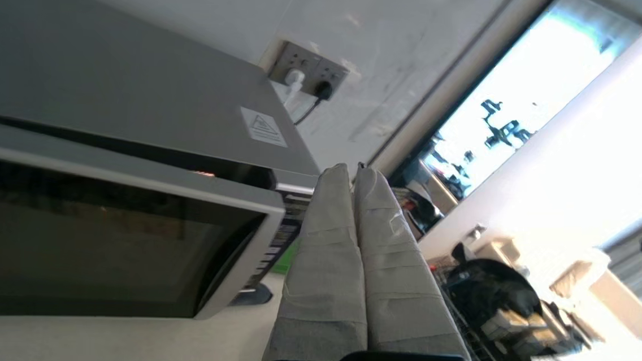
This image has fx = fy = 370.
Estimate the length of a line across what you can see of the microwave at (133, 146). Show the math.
Real span ≈ 45.0 cm
Opposite edges: (131, 316), (136, 19)
Apparent span = √((136 - 131)² + (316 - 19)²) = 297 px
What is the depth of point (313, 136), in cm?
88.5
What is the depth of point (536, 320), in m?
1.178
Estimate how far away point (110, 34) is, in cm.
50.5
